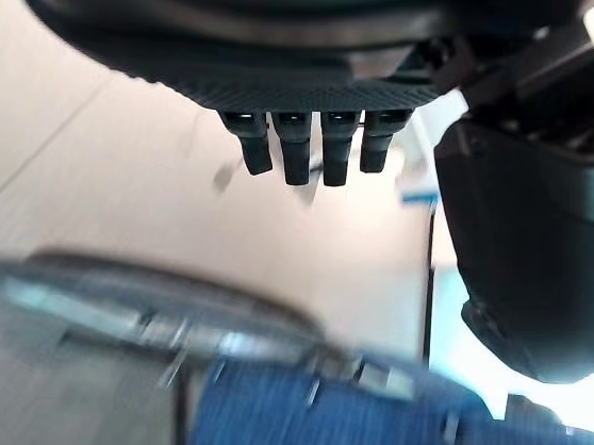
The distance between the lens and the spot at pixel (472, 416) is 25.3 centimeters.
The spot at pixel (15, 166) lies at roughly 52.4 centimeters from the camera.
The spot at pixel (251, 164) sits 16.2 centimeters from the camera.
The spot at pixel (108, 154) has a depth from the camera of 64.1 centimeters.
The camera sees the spot at pixel (105, 412) at a depth of 61.1 centimeters.
By my estimate, the spot at pixel (91, 427) is 59.0 centimeters from the camera.
The spot at pixel (469, 291) lies at roughly 7.8 centimeters from the camera.
